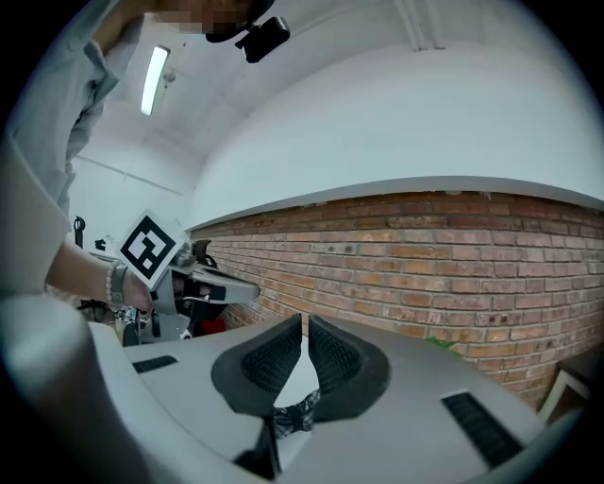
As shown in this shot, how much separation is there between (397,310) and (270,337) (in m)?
0.587

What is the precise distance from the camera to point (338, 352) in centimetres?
6.8

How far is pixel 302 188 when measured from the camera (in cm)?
71.0

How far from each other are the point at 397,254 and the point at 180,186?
3.943m

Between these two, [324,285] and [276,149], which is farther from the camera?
[276,149]

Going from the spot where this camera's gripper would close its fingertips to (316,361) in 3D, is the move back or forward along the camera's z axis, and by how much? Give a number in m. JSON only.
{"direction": "back", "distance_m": 0.022}

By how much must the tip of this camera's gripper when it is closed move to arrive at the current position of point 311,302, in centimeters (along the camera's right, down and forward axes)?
(5.5, 25.9, 59.4)

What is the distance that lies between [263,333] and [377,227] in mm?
625

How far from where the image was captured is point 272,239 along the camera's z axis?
993 millimetres

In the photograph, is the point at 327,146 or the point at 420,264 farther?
the point at 327,146

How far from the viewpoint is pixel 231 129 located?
2.066m

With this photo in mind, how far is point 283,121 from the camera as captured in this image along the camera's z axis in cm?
100.2

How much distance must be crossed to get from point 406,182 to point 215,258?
196.7cm

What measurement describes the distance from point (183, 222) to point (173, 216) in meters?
0.261

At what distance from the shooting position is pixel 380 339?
2.47 inches

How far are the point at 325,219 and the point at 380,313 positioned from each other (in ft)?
1.700

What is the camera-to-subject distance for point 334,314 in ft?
2.014

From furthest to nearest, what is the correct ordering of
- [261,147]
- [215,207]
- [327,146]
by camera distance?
[215,207] > [261,147] > [327,146]

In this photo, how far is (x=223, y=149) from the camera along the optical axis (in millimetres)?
1993

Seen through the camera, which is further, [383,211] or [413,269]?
[383,211]

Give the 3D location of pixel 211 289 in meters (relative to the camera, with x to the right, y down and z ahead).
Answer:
(-0.117, 0.062, 0.161)

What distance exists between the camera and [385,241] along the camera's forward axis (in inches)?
21.49

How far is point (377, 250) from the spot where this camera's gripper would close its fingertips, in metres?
0.556

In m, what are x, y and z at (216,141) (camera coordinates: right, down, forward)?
(-1.793, -2.094, 2.344)

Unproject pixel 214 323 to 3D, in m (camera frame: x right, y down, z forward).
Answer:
(-0.832, 0.778, 1.115)

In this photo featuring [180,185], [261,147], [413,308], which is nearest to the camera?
[413,308]

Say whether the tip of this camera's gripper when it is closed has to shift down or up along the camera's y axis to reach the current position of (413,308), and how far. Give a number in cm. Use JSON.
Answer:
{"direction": "down", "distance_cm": 19.8}
